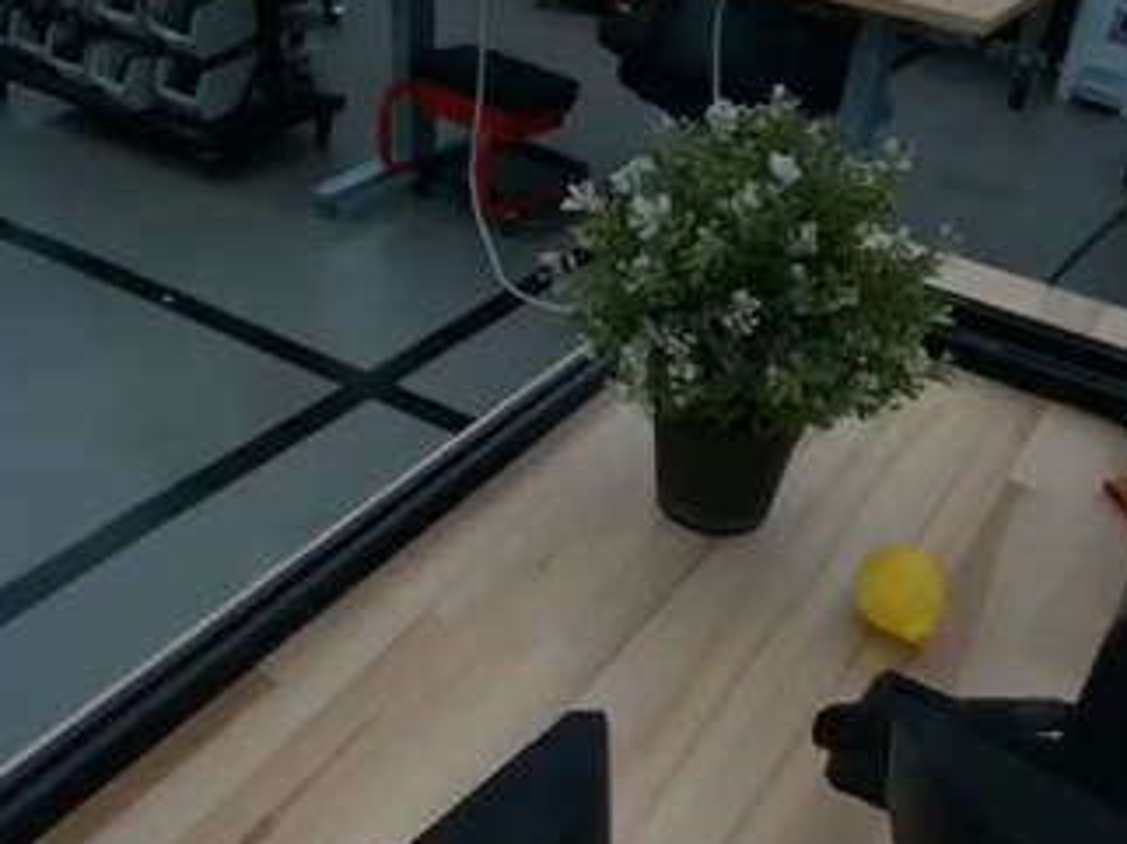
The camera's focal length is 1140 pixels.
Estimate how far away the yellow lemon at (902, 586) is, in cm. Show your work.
Physical size ≈ 4.8 cm
Edges: (893, 636), (911, 546)
Apparent size = √((911 - 893)² + (636 - 546)²) = 92 px
Depth = focal length × physical size / apparent size = 1140 × 4.8 / 92 = 59.5 cm
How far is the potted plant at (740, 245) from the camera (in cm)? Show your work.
Physical size ≈ 15.3 cm
Edges: (679, 123), (828, 421)
Apparent size = √((828 - 679)² + (421 - 123)²) = 333 px
Depth = focal length × physical size / apparent size = 1140 × 15.3 / 333 = 52.4 cm
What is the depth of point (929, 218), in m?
3.42
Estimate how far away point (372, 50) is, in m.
3.76
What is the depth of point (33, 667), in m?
1.67
